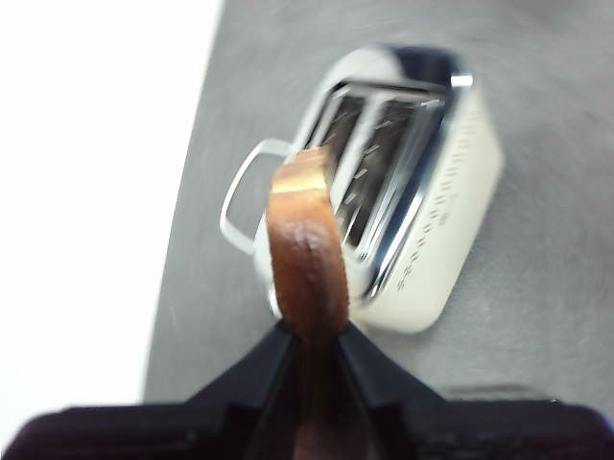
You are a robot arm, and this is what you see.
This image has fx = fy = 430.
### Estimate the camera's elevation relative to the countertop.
around 19.7 inches

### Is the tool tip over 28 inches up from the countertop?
no

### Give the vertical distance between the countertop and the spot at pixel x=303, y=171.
around 16.1 inches

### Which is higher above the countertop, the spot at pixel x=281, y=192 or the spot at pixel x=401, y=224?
the spot at pixel x=281, y=192

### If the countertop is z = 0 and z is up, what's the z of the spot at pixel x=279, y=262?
around 16.4 inches

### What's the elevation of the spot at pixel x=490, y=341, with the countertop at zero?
around 0.0 inches

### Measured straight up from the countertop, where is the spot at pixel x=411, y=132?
around 7.2 inches

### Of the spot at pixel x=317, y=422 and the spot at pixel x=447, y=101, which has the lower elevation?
the spot at pixel x=447, y=101

